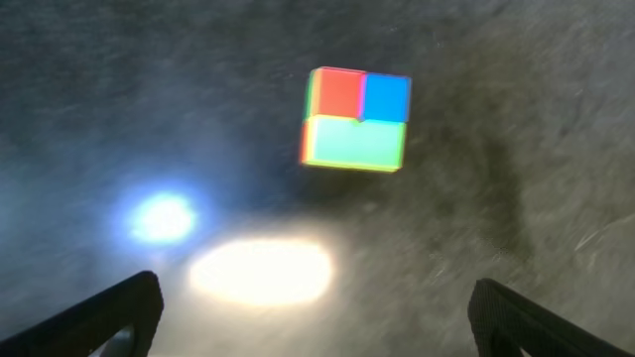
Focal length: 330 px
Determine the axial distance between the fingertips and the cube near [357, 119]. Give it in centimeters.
9.3 cm.
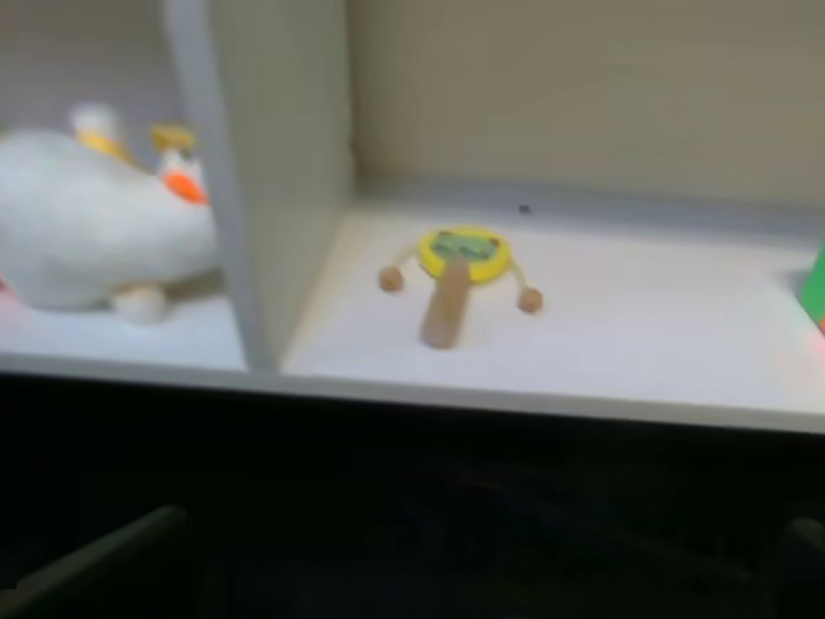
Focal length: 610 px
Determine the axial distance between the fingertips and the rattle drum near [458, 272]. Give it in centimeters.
21.8 cm.
